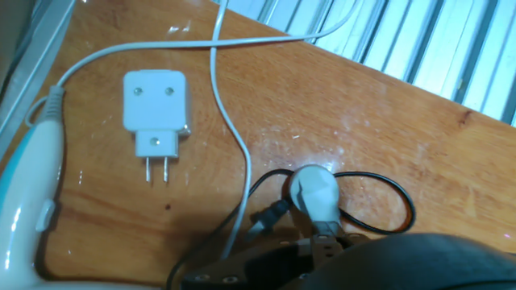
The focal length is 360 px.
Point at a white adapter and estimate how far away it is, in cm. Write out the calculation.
Position in the image: (156, 89)
Edges: (124, 126), (189, 126)
Size in the image = 189 - 124 = 65 px
Actual size ≈ 4.5 cm
Depth = focal length · actual size / size in the image = 360 · 4.5 / 65 = 24.9 cm
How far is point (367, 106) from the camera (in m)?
0.31
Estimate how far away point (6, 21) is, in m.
0.29
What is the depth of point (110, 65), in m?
0.31
